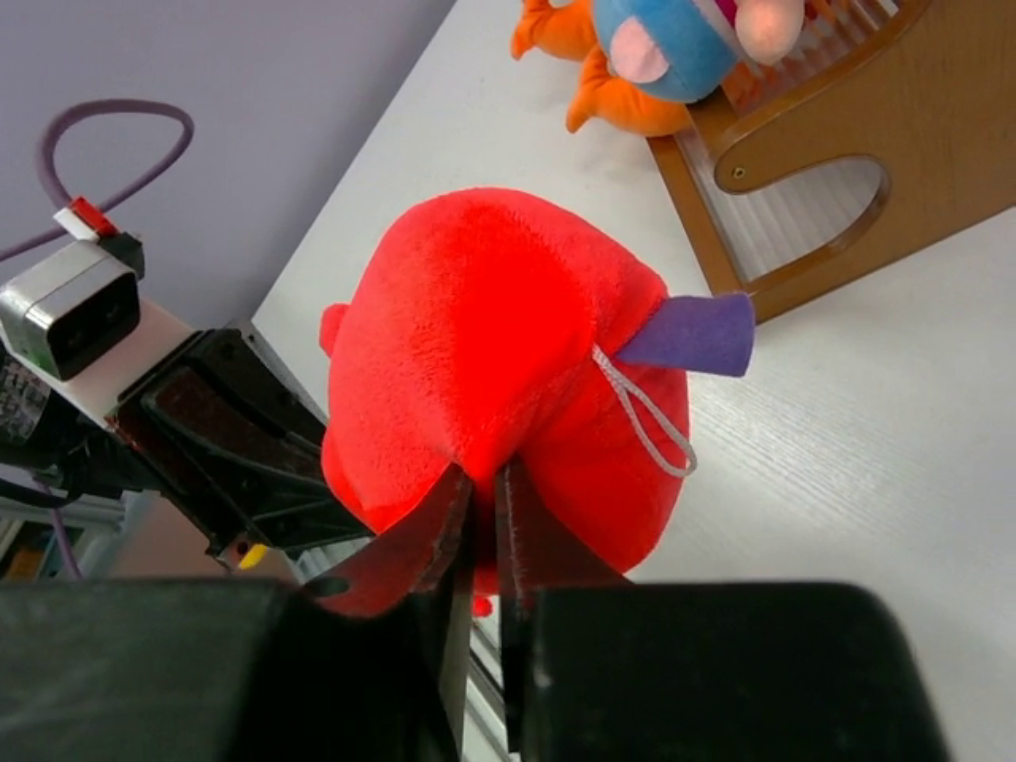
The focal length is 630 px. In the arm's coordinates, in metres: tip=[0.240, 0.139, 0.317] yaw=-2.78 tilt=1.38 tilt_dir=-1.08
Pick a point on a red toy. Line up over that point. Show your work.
Red toy: at (502, 332)
Spot straight below the gripper: (489, 466)
Offset right in the picture ~ 0.016 m
Offset up in the picture ~ 0.023 m
Picture right, in the arm's axes = (cos(yaw), sin(yaw)) = (cos(-2.78), sin(-2.78)) = (-0.935, -0.354)
Picture up, in the arm's axes = (-sin(yaw), cos(yaw)) = (0.354, -0.935)
Move = offset right * picture right + offset up * picture up = 0.016 * (-0.935, -0.354) + 0.023 * (0.354, -0.935) = (-0.007, -0.027) m
Target = tip + move = (0.240, 0.139) + (-0.007, -0.027) = (0.233, 0.112) m
Length of the move = sqrt((-0.007)**2 + (-0.027)**2) = 0.028 m
Lined up before the move (within 0.02 m)? 0.028 >= 0.02, so no
